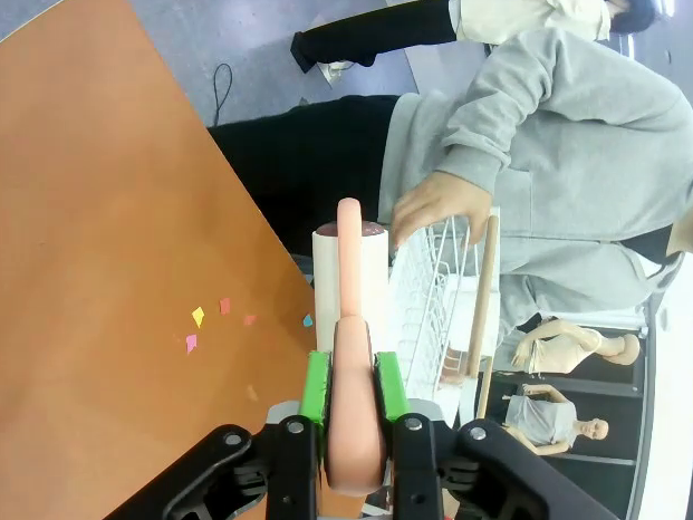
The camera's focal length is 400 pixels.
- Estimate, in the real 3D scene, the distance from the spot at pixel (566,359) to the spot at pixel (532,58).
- approximately 1.715 m
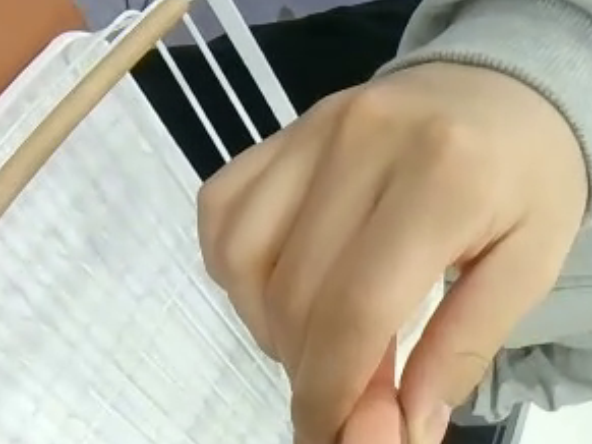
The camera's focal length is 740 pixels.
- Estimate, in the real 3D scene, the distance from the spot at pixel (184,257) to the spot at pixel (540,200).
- approximately 0.420 m
